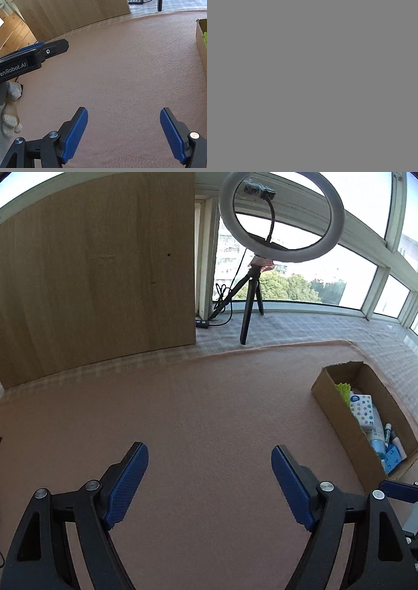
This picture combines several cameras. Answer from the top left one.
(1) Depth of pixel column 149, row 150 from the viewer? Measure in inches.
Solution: Around 8.0 in.
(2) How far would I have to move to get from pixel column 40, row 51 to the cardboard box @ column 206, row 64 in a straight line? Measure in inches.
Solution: Around 11.1 in.
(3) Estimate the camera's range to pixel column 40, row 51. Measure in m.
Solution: Around 0.129 m.
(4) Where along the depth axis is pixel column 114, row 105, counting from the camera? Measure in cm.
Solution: Around 28.1 cm.
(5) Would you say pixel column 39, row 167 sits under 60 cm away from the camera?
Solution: Yes.
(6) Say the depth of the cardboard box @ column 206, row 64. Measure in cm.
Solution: Around 19.2 cm.
